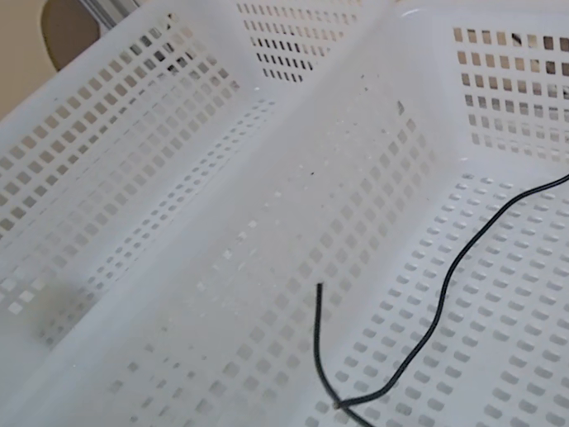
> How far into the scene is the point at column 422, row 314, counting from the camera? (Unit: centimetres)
32.5
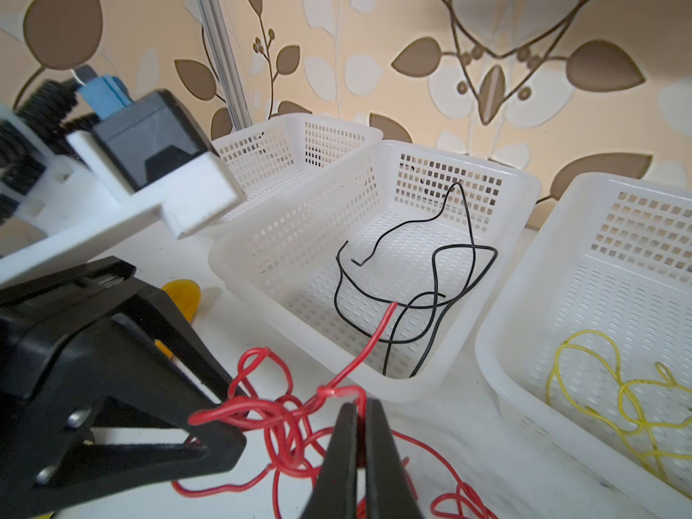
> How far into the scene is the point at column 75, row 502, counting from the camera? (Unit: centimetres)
11.3
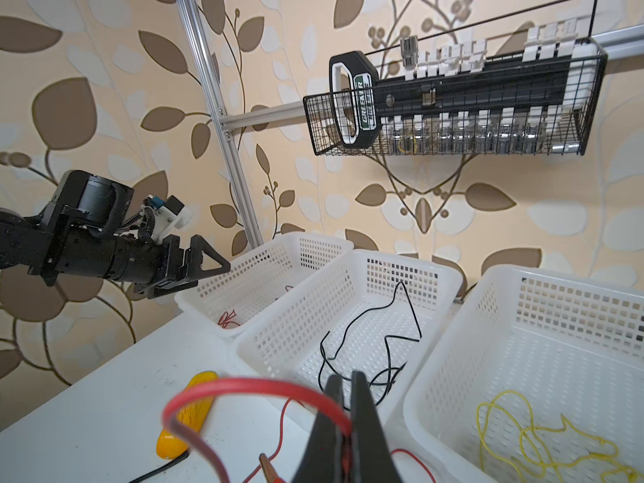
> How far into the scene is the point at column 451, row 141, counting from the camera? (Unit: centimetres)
33.7
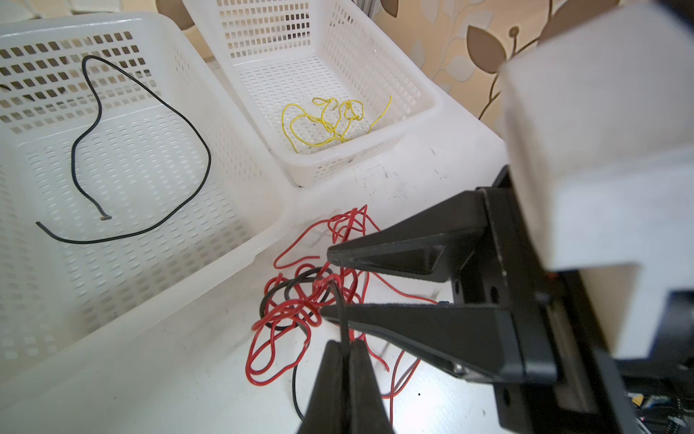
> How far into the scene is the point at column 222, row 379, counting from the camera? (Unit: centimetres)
24.3
